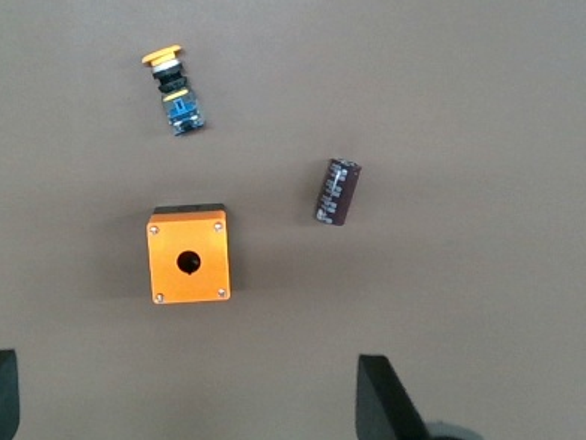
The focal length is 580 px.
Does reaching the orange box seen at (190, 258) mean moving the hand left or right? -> left
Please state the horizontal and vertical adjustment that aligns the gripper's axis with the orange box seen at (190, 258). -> left 2.3 cm and down 7.8 cm
